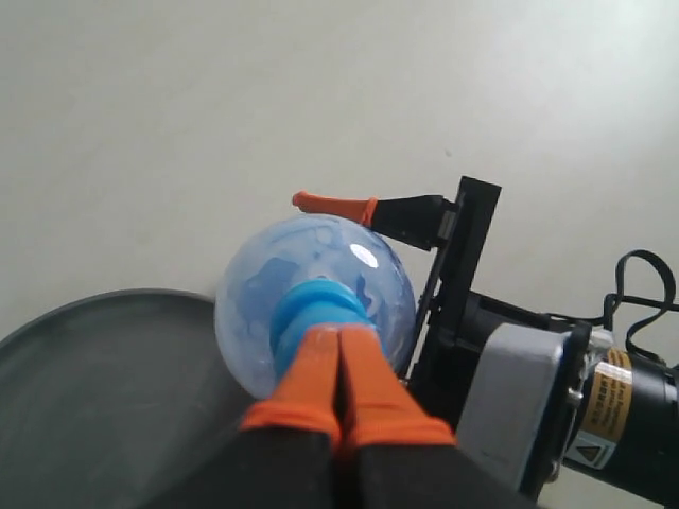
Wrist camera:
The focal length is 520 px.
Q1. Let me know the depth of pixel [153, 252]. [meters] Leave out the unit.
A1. 0.374

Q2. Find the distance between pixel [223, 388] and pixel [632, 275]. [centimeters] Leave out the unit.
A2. 34.1

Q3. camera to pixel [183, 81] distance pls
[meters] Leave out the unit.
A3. 0.418

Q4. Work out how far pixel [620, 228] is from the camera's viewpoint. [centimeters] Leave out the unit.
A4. 45.1

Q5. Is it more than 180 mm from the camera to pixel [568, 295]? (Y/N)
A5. Y

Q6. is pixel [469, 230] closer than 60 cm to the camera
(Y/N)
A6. Y

